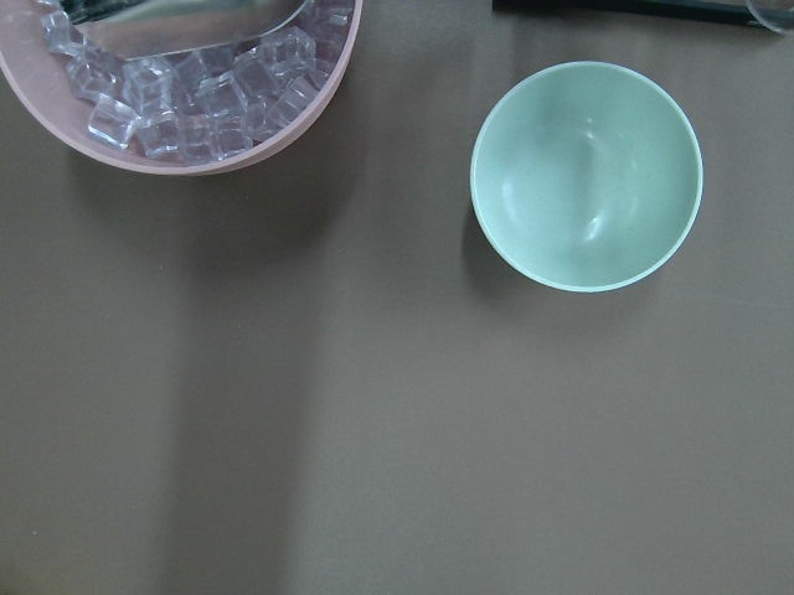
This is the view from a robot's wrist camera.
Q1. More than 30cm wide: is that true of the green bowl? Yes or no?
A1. No

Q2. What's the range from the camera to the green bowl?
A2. About 38.8cm

